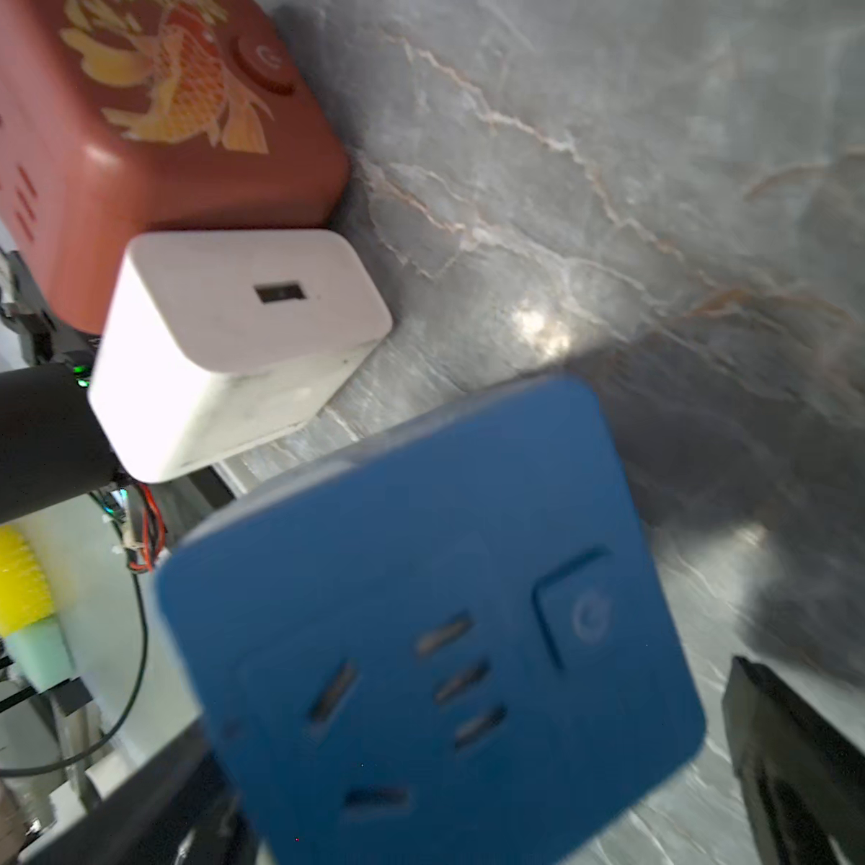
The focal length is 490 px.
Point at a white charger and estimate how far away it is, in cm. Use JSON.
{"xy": [249, 319], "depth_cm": 10.4}
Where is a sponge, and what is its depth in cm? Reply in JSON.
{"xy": [3, 578], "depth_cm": 45.7}
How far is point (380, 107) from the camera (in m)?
0.112
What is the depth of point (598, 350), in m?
0.102
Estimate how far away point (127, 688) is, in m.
0.428
